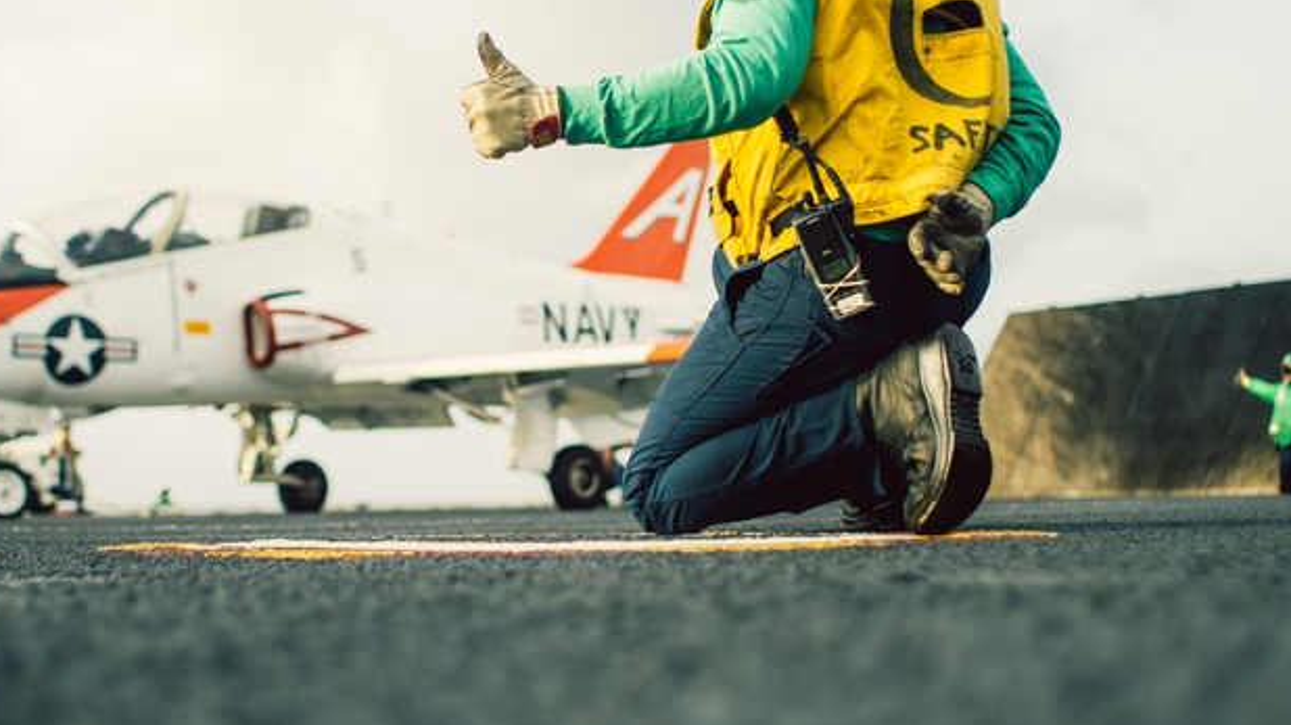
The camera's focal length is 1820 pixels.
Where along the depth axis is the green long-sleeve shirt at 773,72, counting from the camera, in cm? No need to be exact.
The camera is separated from the green long-sleeve shirt at 773,72 by 271cm.
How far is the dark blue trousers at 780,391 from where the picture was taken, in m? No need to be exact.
The dark blue trousers at 780,391 lies at roughly 2.99m from the camera.
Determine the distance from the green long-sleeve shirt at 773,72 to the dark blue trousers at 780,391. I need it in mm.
The estimated distance from the dark blue trousers at 780,391 to the green long-sleeve shirt at 773,72 is 573mm.
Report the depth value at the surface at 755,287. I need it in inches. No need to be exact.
The range from the camera to the surface at 755,287 is 118in.
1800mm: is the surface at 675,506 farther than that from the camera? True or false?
true
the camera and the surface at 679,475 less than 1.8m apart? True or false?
false
